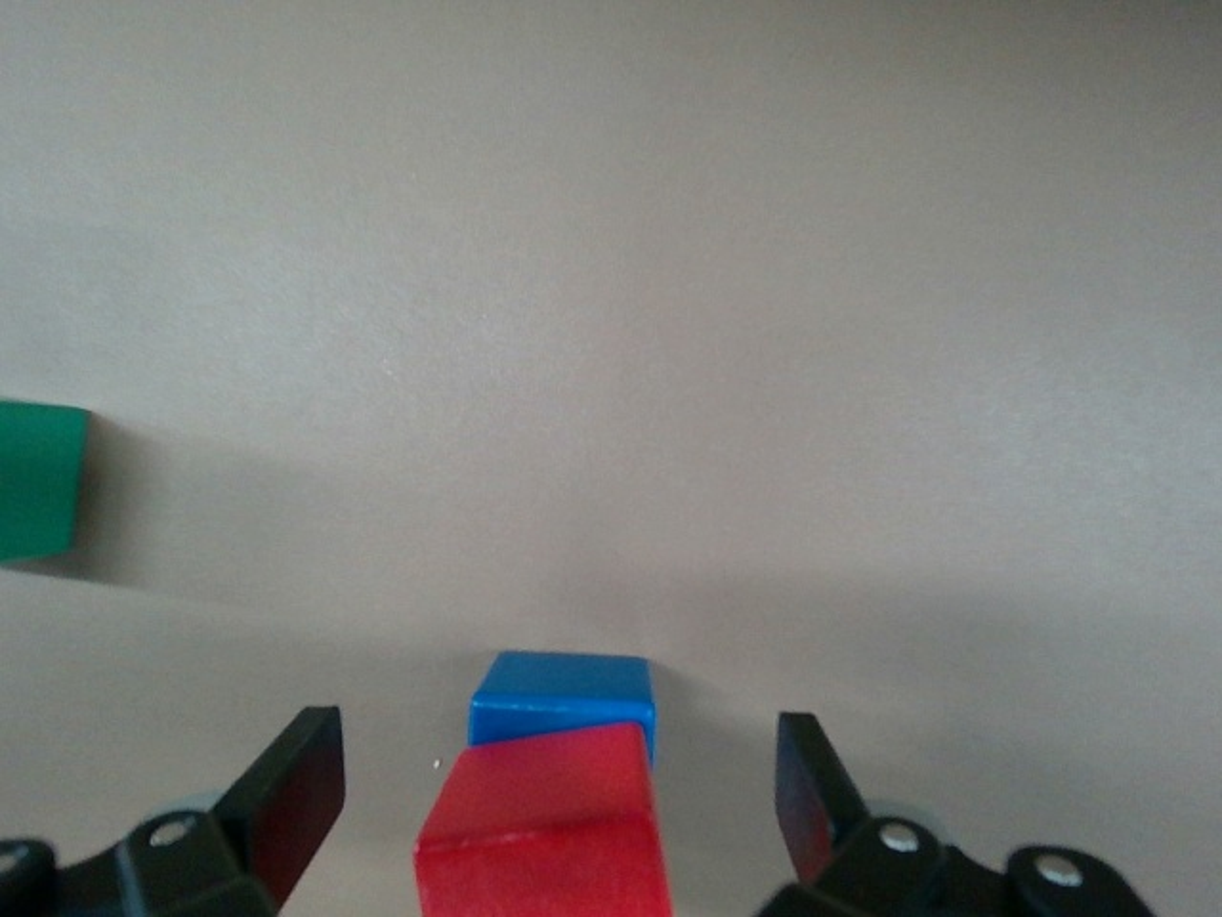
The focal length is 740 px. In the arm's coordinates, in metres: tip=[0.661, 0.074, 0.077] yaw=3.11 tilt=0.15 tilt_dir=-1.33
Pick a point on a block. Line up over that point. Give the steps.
Block: pixel (541, 830)
Where the gripper would land: (581, 680)
Offset right in the image ~ -0.003 m
Offset up in the image ~ -0.013 m
Image right, in the arm's axes = (cos(yaw), sin(yaw)) = (cos(3.11), sin(3.11)) = (-1.000, 0.032)
Image up, in the arm's axes = (-sin(yaw), cos(yaw)) = (-0.032, -1.000)
Move = offset right * image right + offset up * image up = -0.003 * (-1.000, 0.032) + (-0.013) * (-0.032, -1.000) = (0.003, 0.013) m
Target = tip + move = (0.661, 0.074) + (0.003, 0.013) = (0.664, 0.087) m
Distance to move = sqrt(0.003**2 + 0.013**2) = 0.013 m
Lined up already (within 0.02 m)? 0.013 < 0.02, so yes
